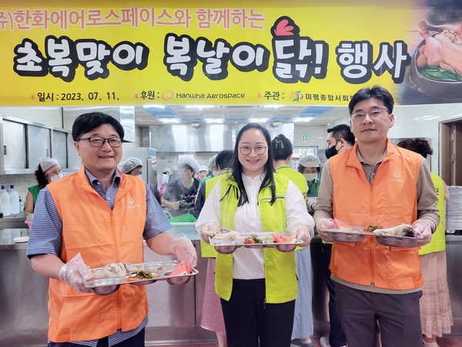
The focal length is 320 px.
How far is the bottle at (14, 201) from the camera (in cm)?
330.0
